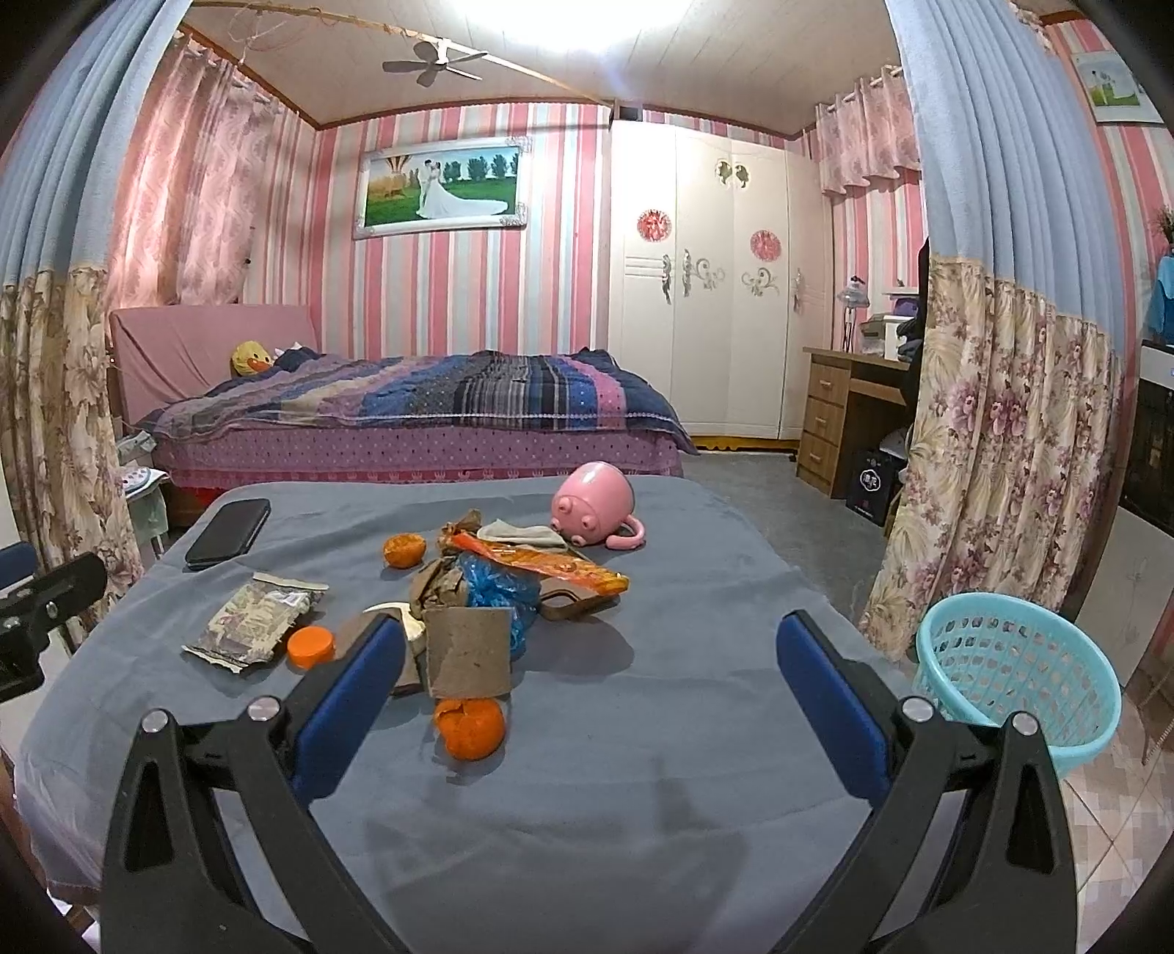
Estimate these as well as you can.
Is the pink piglet-shaped cup at x=591, y=505 a place that the peeled tangerine at x=471, y=727 reaches by moving closer to the camera or farther from the camera? farther
Hey, the place where the peeled tangerine at x=471, y=727 is: how would the cardboard square at x=469, y=650 have to move to get there, in the camera's left/right, up/down and forward/back? Report lengths in centimeters. 0.4 cm right, then 3.8 cm down, then 2.5 cm back
Relative to the peeled tangerine at x=471, y=727, is the orange wrapper strip at x=543, y=561 farther from or closer to the camera? farther
In the image, to move the pink piglet-shaped cup at x=591, y=505 to the cardboard square at x=469, y=650, is the direction down or up? down
Is the pink piglet-shaped cup at x=591, y=505 narrower than 17 cm or not? yes
Regarding the picture, is the peeled tangerine at x=471, y=727 down or up from the orange wrapper strip at x=543, y=561? down
